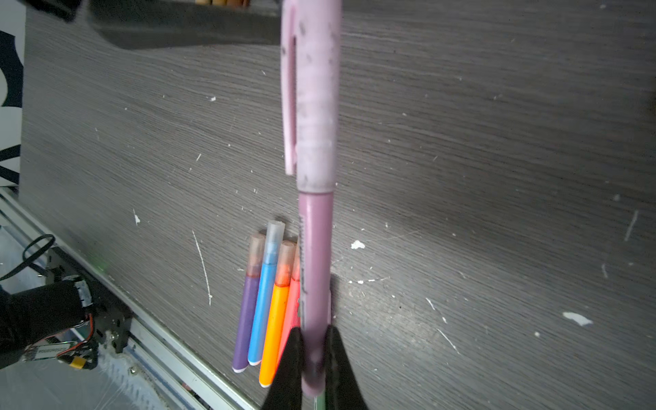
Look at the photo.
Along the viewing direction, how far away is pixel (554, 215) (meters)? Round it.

Pixel (554, 215) lies at roughly 0.14 m from the camera.

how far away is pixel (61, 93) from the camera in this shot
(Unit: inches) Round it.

Looking through the camera, pixel (61, 93) is about 14 in away.

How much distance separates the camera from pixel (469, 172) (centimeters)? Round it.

Pixel (469, 172) lies at roughly 15 cm from the camera.

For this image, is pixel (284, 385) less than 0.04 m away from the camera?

No

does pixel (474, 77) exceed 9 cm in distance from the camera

Yes

